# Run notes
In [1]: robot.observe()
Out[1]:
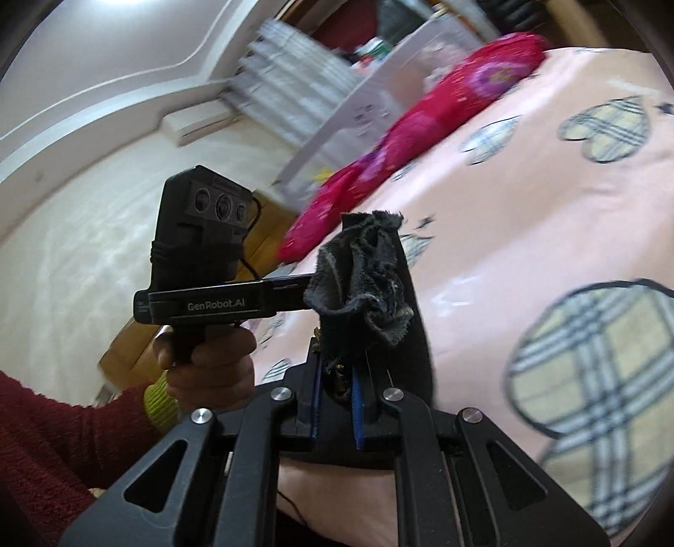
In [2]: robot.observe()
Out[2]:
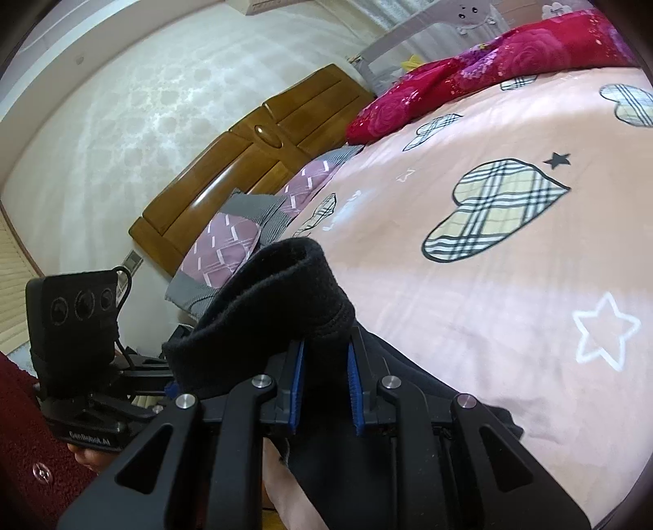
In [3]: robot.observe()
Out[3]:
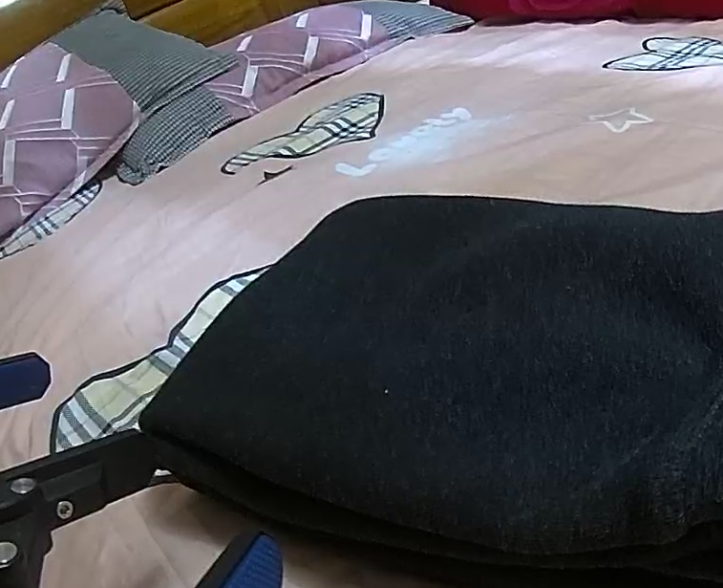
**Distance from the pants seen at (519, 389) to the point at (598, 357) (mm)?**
About 24 millimetres.

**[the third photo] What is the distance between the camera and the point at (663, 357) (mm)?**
About 142 millimetres.

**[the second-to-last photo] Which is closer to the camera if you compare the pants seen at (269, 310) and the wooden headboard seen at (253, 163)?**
The pants.

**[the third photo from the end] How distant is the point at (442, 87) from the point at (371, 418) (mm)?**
About 1045 millimetres.

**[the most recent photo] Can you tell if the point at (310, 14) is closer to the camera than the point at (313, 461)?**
No.

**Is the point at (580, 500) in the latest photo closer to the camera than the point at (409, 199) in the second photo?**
Yes.

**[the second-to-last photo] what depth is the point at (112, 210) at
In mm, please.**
About 952 millimetres.

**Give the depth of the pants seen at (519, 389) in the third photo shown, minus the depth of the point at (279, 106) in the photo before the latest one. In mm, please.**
-1139 millimetres.

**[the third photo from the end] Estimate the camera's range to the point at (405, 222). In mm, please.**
About 577 millimetres.

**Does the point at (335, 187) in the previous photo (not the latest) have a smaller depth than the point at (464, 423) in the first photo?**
No.

